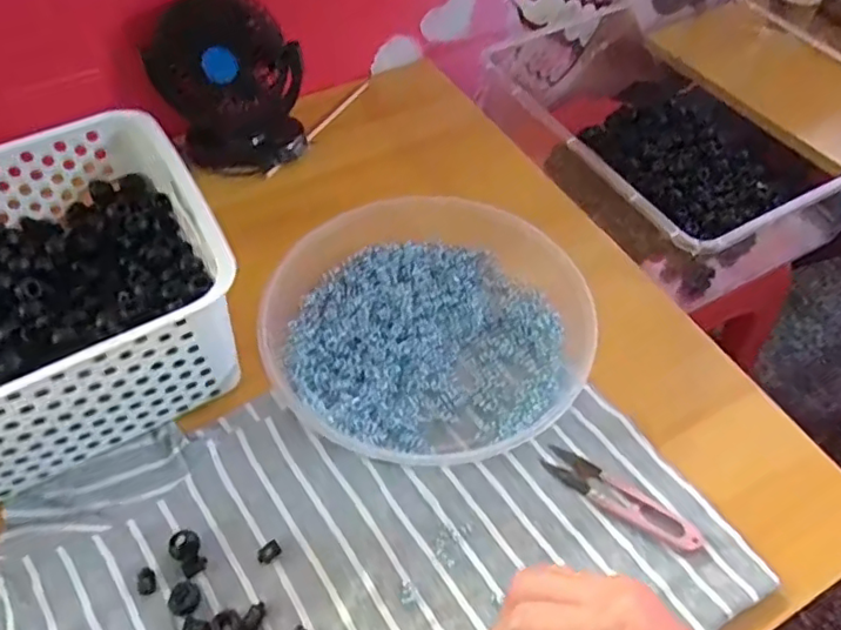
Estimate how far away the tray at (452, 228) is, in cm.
48.0
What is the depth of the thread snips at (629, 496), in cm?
41.6
